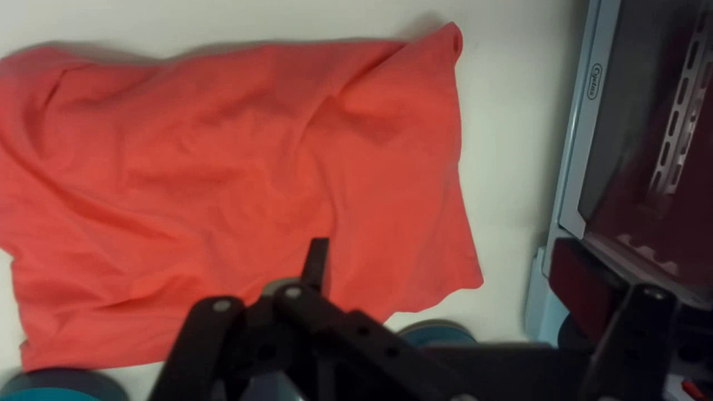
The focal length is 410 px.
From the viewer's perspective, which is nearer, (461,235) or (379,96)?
(379,96)

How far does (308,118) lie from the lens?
280 millimetres

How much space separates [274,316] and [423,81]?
230 mm

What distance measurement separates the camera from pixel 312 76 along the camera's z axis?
28.3cm

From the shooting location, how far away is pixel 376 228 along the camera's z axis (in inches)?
13.82

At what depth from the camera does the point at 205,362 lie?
88 millimetres

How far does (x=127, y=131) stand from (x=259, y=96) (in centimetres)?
9.3

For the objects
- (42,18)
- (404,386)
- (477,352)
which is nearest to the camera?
(404,386)

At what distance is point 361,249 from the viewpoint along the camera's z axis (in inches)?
14.13

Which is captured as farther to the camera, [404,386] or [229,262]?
[229,262]

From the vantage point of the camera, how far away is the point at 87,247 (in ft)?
1.018

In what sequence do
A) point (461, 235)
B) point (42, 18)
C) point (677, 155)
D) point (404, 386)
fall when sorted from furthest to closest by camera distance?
point (461, 235) > point (677, 155) > point (42, 18) > point (404, 386)

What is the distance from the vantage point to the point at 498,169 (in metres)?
0.373

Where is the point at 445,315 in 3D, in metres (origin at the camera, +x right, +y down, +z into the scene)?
(0.094, 0.122, 0.437)

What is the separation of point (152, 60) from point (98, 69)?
33 mm

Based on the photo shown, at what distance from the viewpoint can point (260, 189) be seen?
0.308 metres

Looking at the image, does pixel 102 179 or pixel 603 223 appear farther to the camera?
pixel 603 223

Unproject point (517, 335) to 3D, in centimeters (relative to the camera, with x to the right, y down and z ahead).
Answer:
(18.4, 15.4, 47.2)

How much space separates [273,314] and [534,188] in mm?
340

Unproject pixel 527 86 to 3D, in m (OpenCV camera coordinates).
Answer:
(0.144, -0.098, 0.345)

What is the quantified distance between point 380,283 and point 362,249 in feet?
0.143

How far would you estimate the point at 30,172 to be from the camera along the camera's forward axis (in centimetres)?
27.4

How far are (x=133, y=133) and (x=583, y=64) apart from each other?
334 mm
